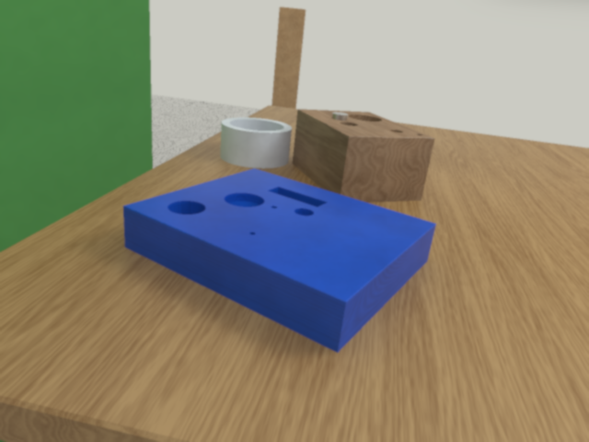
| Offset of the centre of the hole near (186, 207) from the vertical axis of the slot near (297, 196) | 4.0 inches |
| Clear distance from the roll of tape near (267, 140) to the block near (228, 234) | 4.9 inches |
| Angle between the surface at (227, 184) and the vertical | 90° |
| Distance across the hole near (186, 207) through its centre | 1.2 inches |
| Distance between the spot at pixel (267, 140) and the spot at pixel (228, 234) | 11.7 inches |
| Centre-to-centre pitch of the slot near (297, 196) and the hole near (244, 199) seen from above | 2.0 inches |
